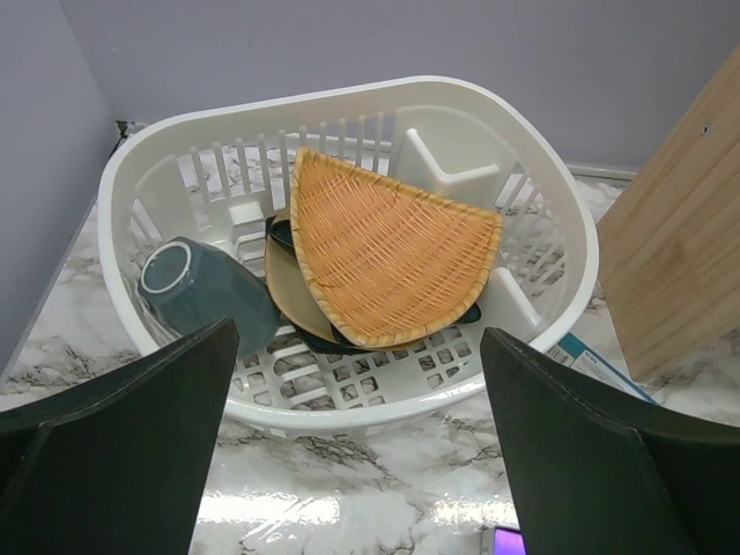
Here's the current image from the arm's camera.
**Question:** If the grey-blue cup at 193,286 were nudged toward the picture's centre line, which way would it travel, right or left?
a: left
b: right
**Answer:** b: right

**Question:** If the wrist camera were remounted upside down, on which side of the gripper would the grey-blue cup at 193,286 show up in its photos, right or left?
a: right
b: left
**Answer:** a: right

